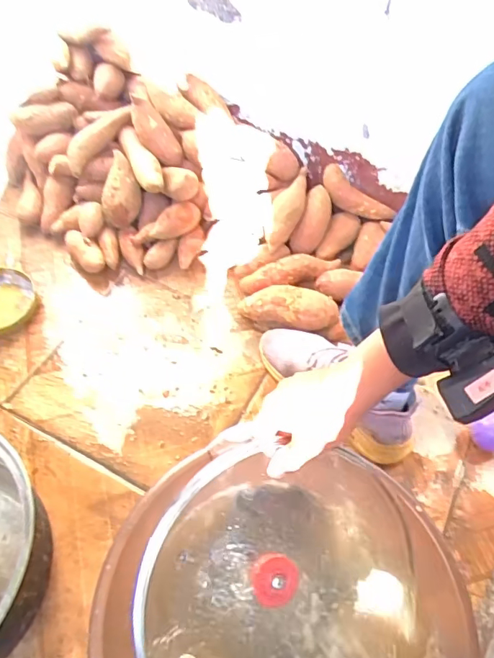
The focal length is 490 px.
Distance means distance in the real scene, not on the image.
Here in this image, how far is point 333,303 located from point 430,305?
42.5cm

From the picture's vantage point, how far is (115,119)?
0.856 m

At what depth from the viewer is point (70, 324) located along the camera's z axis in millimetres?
784

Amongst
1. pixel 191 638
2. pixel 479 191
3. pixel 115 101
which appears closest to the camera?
pixel 479 191

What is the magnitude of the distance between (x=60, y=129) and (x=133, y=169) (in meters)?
0.187

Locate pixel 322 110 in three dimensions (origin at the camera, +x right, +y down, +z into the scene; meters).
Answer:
(0.118, -0.343, 0.771)

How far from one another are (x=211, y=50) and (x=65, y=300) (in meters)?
0.525

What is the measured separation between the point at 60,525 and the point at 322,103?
27.55 inches

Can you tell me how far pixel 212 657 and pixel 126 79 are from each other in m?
0.912

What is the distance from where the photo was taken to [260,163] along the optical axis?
34.22 inches

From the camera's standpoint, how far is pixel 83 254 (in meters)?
0.832

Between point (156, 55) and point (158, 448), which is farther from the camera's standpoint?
point (156, 55)

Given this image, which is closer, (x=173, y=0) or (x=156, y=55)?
(x=173, y=0)

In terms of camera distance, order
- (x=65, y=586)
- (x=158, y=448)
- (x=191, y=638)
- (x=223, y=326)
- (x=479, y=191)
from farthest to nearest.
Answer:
(x=223, y=326), (x=158, y=448), (x=65, y=586), (x=191, y=638), (x=479, y=191)

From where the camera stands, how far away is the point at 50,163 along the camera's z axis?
89.4cm

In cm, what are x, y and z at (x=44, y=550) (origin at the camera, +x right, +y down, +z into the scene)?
(-22.0, 24.0, 53.2)

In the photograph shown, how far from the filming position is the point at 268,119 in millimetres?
856

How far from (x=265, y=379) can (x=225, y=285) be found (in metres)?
0.197

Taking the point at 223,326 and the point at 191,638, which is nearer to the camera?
the point at 191,638

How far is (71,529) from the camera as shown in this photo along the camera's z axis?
609 millimetres

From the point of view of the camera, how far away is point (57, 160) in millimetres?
892

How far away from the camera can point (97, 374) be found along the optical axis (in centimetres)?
73.3

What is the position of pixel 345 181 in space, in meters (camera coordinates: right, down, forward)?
(0.173, -0.258, 0.863)
